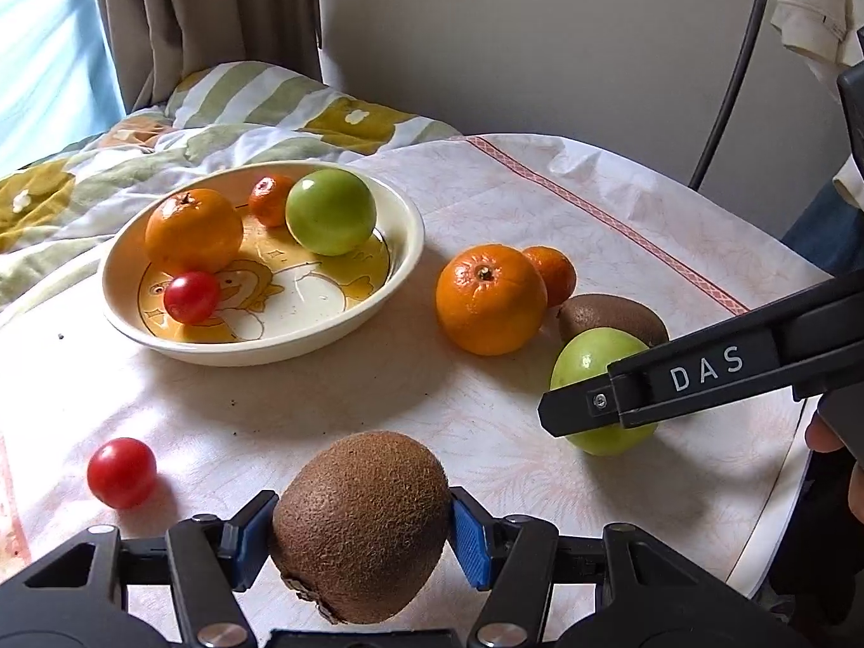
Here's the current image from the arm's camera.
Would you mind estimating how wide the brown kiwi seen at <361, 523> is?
~4.7 cm
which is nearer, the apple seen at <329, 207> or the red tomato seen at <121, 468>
The red tomato
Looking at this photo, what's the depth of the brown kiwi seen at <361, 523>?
~11.9 cm
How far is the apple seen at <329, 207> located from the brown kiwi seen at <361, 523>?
~20.2 cm
